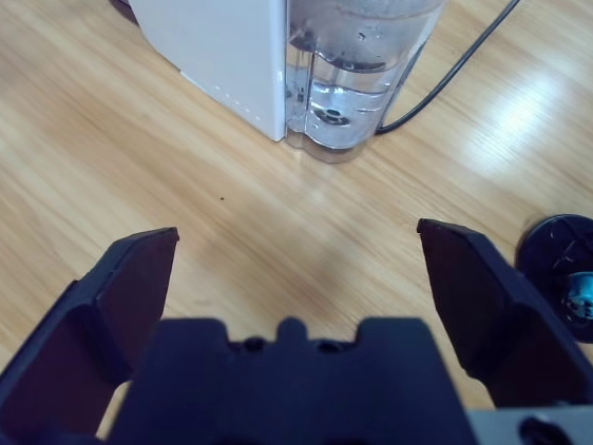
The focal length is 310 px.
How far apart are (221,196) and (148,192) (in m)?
0.064

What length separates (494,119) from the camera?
31.8 centimetres

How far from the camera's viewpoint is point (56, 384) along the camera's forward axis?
0.061 metres

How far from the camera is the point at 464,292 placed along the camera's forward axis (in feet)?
0.294

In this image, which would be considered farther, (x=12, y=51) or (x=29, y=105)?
(x=12, y=51)

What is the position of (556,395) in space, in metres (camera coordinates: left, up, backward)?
(-0.054, -0.036, -0.062)

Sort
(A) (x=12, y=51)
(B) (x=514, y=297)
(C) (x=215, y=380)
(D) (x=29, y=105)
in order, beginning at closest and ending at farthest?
(C) (x=215, y=380), (B) (x=514, y=297), (D) (x=29, y=105), (A) (x=12, y=51)

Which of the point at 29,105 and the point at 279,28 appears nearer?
the point at 279,28

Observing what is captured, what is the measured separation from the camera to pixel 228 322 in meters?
0.245

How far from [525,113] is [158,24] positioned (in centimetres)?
35.6

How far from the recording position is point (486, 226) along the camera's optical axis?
0.281m

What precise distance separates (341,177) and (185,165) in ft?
0.469

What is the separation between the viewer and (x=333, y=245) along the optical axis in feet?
0.882

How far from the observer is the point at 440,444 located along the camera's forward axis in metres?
0.039

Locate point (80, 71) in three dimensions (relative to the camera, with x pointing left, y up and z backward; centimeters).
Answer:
(21.5, 15.1, -31.7)

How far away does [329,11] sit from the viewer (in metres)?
0.164

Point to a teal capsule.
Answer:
(588, 292)

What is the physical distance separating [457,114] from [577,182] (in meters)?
0.129
